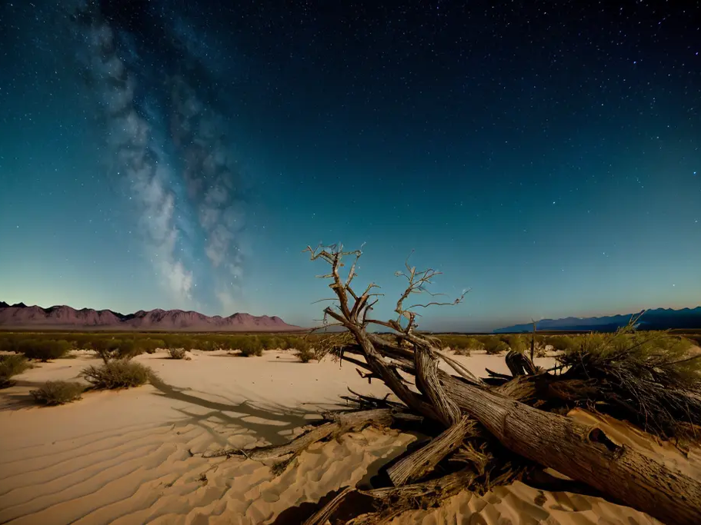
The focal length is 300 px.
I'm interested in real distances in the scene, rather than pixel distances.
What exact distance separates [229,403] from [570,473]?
22.9 ft

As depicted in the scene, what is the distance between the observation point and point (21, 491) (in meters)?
3.45

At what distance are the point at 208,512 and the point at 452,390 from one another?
3162mm

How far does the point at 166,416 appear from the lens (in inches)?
250

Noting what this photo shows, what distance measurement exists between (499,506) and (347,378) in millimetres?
8227

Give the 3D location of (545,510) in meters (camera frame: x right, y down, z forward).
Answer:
(1.98, 2.53, 2.90)

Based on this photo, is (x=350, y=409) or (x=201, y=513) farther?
(x=350, y=409)

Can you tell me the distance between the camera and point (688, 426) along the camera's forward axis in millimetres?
4286

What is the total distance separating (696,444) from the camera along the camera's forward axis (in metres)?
4.12

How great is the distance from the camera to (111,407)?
6846 mm

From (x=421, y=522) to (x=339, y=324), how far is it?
2.59 m

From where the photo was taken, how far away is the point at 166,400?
7541 mm

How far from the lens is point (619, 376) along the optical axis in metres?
4.07

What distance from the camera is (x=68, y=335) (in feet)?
113

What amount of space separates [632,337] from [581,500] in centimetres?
345

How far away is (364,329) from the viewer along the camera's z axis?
486 cm

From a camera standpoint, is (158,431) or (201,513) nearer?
(201,513)

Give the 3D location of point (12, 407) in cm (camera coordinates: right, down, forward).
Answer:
(-697, 308, 640)

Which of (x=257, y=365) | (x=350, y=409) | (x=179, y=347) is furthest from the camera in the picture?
(x=179, y=347)

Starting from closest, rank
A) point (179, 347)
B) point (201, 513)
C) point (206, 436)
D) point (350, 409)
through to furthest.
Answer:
point (201, 513) < point (206, 436) < point (350, 409) < point (179, 347)

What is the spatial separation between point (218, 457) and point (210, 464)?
21 cm

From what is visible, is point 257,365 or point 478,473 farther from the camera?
point 257,365

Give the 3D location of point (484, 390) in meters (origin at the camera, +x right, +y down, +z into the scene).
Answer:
(1.86, 1.81, 4.00)
